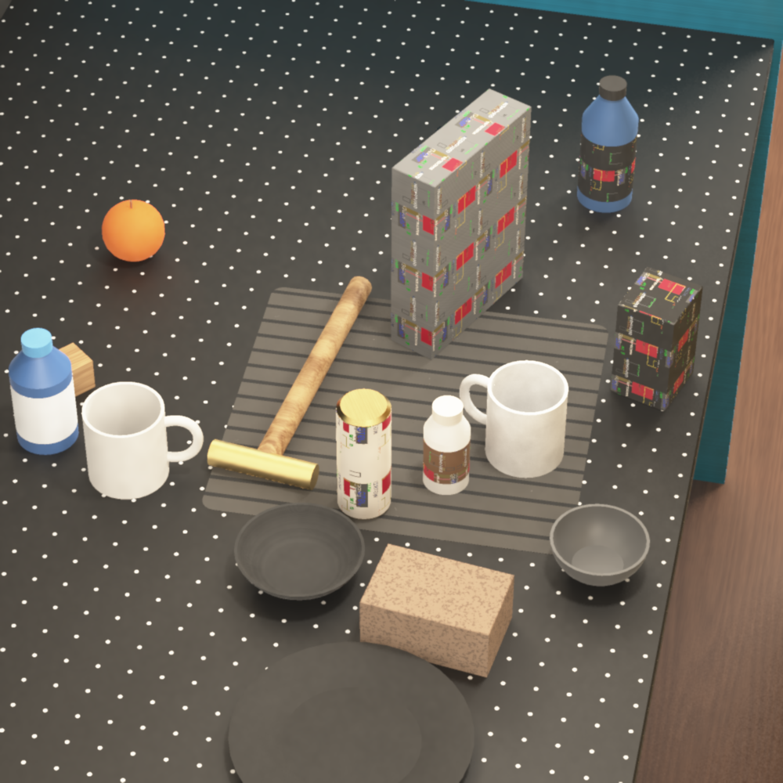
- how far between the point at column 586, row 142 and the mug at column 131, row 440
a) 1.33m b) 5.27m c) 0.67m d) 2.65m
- c
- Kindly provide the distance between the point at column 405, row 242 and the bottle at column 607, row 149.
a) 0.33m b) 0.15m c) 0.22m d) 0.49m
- a
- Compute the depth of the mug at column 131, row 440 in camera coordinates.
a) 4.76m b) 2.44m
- b
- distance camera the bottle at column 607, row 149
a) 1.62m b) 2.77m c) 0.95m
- b
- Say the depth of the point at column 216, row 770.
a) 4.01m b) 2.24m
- b
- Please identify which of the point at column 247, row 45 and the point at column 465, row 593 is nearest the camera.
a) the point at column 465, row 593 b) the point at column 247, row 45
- a
